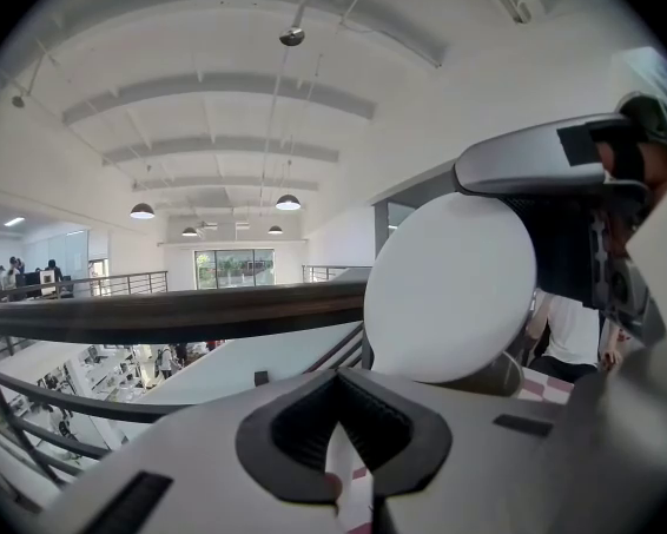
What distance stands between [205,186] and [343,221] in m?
4.01

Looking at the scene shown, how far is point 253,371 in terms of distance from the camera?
1.63m

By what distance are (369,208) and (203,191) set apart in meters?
4.90

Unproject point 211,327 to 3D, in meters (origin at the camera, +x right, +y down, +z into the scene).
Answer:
(-0.178, 0.086, 0.219)

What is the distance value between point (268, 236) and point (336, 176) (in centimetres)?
328.3

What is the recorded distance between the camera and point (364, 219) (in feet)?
11.85

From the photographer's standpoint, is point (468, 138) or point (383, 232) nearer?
point (468, 138)

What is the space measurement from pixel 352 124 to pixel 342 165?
3.398ft

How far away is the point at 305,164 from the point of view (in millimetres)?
4152

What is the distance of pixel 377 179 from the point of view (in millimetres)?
2806

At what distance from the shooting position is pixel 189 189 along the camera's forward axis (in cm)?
416.3

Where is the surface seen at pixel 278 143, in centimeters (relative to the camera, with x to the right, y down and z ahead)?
(-119.2, -275.1, 341.7)

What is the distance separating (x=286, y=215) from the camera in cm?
635.0

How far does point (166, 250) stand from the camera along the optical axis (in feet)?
16.27

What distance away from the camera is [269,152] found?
11.381 ft

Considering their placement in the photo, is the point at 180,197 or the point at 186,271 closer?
the point at 180,197

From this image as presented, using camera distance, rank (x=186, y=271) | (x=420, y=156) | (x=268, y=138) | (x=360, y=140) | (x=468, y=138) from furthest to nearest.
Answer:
(x=186, y=271) → (x=360, y=140) → (x=268, y=138) → (x=420, y=156) → (x=468, y=138)
